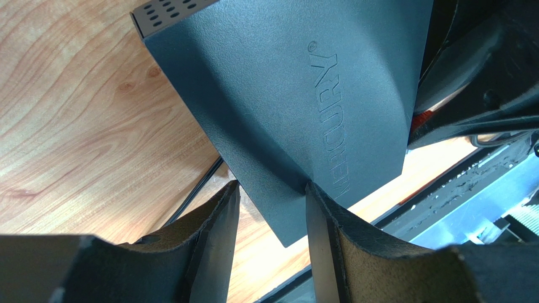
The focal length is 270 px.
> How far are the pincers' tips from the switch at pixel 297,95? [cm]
Distance is 6.2 centimeters.
